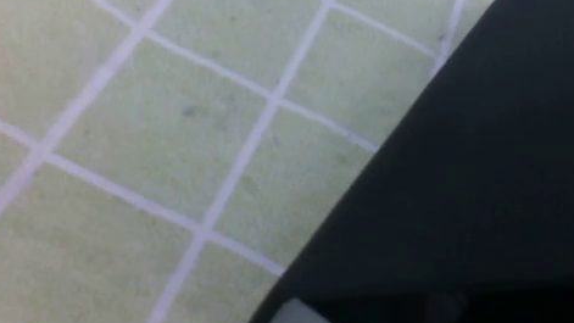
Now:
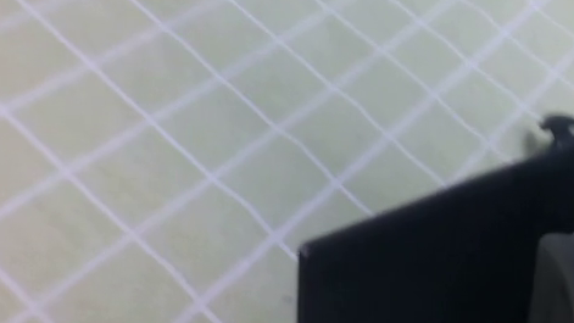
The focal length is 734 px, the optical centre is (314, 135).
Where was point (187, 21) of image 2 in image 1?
out of view
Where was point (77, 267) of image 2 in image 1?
out of view
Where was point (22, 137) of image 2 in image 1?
out of view
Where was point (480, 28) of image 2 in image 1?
out of view
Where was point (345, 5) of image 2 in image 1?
out of view
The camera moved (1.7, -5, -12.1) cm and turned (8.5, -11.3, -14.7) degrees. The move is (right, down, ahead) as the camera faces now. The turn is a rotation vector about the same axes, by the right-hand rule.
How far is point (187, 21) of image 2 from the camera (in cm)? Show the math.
Match in image 1: out of view, so can't triangulate
Depth by eye ≈ 41.1 cm
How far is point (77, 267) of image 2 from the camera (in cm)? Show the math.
Match in image 1: out of view, so can't triangulate
Depth by eye ≈ 30.0 cm
